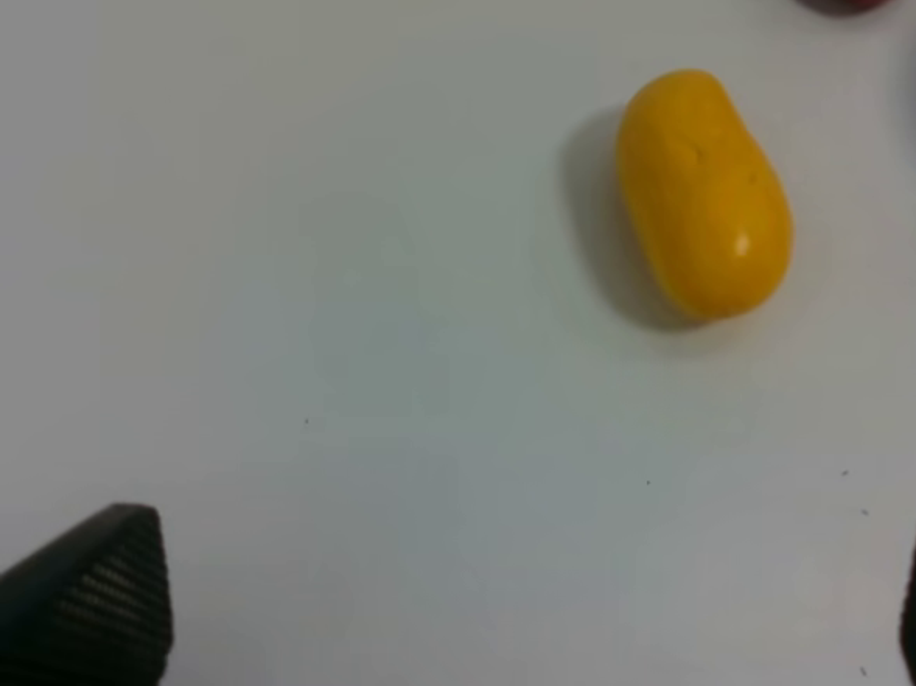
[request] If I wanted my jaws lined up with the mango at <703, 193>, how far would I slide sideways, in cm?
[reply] right 7.3 centimetres
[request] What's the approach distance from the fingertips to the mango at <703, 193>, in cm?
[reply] 24.9 centimetres
